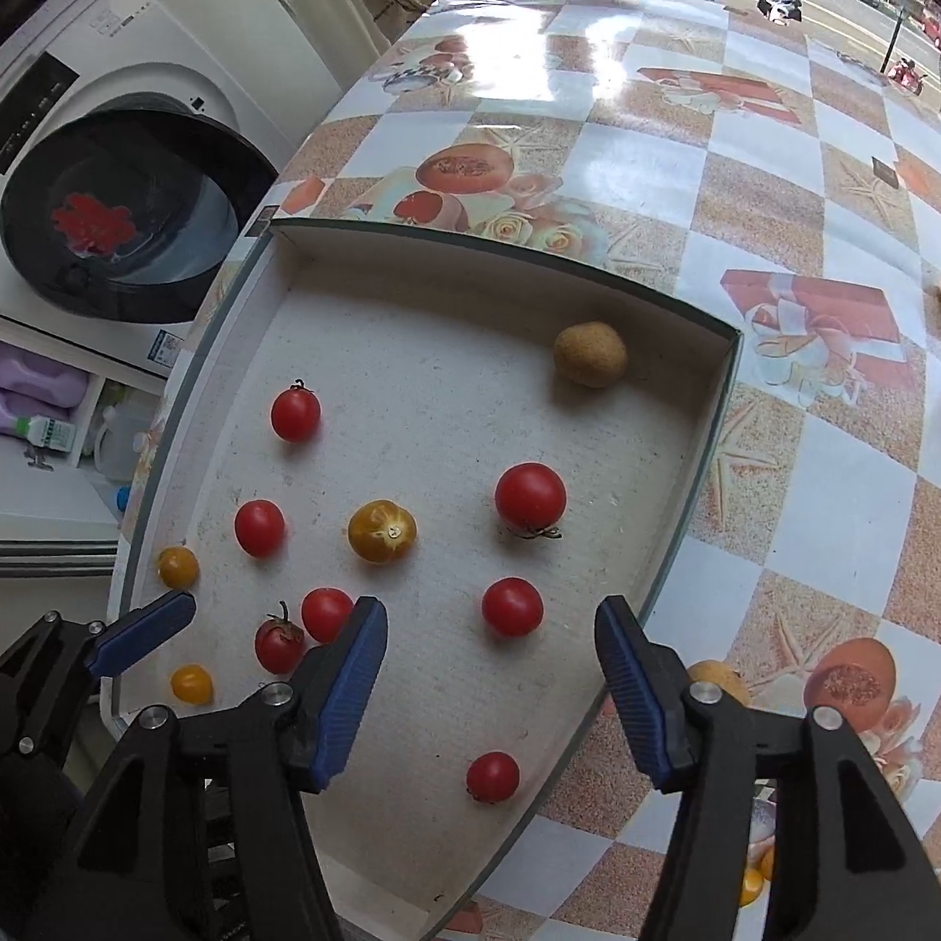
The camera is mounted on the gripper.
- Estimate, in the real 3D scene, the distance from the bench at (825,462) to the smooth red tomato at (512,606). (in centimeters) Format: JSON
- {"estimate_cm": 13.2}
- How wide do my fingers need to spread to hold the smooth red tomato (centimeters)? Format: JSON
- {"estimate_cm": 2.0}
